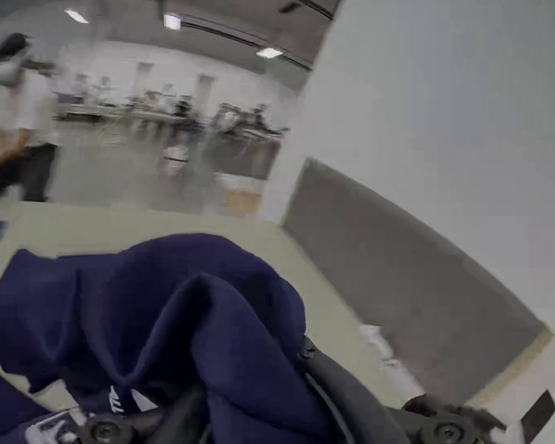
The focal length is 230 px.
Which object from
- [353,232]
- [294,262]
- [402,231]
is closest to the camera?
[402,231]

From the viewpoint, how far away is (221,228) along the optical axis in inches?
39.20

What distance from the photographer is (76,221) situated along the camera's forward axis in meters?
0.647

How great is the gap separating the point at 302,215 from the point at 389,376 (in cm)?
71.8

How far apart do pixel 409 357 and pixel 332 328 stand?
0.260m

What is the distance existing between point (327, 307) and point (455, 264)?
0.429 m

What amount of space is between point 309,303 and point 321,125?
2.947 feet

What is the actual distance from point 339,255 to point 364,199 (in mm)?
219

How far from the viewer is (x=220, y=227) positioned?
99.3 centimetres

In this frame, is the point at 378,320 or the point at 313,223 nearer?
the point at 378,320

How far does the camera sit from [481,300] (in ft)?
1.328

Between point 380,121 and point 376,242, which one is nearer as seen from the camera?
point 376,242

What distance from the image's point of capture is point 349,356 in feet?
1.814

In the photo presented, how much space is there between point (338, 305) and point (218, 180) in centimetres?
303.5

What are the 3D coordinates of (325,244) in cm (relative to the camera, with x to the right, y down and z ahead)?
(18.5, 8.4, 87.8)

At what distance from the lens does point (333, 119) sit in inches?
42.55

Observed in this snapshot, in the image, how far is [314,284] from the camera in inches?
32.84

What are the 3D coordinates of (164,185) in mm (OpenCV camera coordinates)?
(-1356, -458, 2591)

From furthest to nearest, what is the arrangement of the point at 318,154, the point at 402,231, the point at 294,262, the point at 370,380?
the point at 318,154, the point at 294,262, the point at 402,231, the point at 370,380

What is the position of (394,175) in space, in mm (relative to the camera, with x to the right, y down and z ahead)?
(420, -175, 764)

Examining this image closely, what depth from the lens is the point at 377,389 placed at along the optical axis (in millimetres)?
463

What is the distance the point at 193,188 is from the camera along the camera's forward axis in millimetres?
2803

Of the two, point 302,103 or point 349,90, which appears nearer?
point 349,90
